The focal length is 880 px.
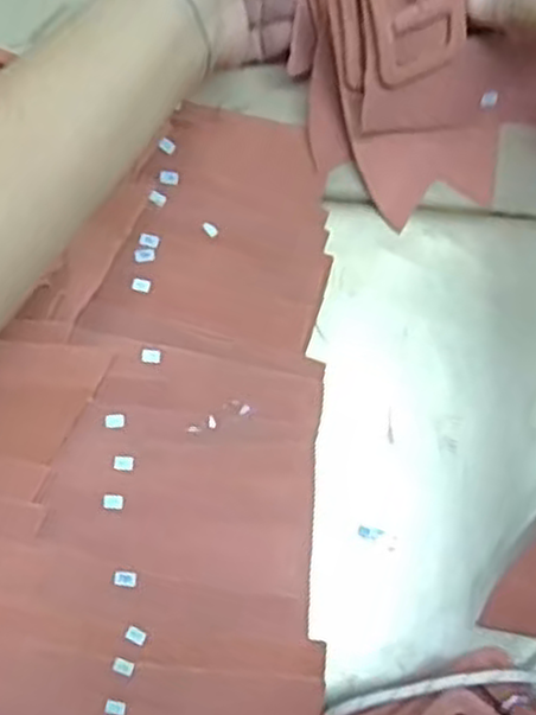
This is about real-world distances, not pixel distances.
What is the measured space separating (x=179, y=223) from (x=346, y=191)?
0.277ft

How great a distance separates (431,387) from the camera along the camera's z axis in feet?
1.40

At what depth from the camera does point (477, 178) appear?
1.466 ft

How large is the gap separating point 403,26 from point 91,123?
169 millimetres

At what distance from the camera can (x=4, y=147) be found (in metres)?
0.27

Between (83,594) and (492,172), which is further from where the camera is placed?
(492,172)

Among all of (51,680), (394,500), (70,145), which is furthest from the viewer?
(394,500)

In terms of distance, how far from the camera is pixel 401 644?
1.309ft

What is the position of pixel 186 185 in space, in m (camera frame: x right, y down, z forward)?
(-0.040, -0.083, 0.418)

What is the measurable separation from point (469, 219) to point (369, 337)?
0.256ft

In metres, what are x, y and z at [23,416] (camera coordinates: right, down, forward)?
(-0.104, 0.025, 0.365)

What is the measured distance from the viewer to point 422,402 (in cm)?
42.5

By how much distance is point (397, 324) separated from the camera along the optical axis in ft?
1.42

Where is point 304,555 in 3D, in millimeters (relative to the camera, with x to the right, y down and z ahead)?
(13, 80, 375)

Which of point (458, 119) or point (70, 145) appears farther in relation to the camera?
point (458, 119)

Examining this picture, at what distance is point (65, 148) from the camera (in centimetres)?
28.4

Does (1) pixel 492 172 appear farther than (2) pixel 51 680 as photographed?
Yes

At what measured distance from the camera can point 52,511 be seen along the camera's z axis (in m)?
0.36

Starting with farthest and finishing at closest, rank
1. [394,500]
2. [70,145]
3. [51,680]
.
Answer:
[394,500] > [51,680] > [70,145]

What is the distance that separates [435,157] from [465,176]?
0.02m

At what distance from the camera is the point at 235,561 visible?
1.198 ft

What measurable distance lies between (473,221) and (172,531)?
0.21m

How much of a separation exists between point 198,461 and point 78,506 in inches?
2.08
